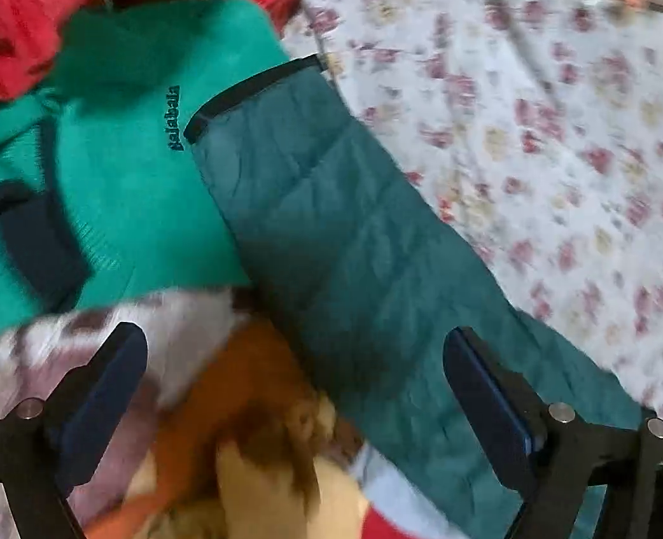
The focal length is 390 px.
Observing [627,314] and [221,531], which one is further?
[627,314]

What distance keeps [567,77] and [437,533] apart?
0.421 m

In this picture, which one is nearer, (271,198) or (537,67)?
(271,198)

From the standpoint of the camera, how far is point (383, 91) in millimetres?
328

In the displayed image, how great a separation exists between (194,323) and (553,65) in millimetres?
387

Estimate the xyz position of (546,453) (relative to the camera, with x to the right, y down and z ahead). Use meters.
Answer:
(0.045, 0.039, 0.067)

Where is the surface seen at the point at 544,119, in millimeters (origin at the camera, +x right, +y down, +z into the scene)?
(218, -142, 331)

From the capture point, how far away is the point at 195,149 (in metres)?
0.179

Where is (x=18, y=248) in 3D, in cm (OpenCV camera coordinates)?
(-12.0, -0.5, 11.6)

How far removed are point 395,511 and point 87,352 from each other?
23.3cm

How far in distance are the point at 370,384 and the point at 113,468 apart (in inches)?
6.07

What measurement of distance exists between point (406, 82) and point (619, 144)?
0.787 ft

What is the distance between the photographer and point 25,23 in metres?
0.088

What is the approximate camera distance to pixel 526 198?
341 millimetres

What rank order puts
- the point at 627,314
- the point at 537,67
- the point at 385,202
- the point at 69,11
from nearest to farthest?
the point at 69,11, the point at 385,202, the point at 537,67, the point at 627,314

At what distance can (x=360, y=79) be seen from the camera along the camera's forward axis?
329 millimetres

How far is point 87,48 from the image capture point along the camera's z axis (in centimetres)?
14.8

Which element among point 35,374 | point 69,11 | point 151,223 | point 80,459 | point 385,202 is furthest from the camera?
point 385,202

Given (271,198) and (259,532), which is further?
(271,198)

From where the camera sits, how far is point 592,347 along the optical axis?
36.5 centimetres

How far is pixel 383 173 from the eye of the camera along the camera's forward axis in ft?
0.845

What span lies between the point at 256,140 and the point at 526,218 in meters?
0.275

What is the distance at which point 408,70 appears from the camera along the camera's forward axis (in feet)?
1.045
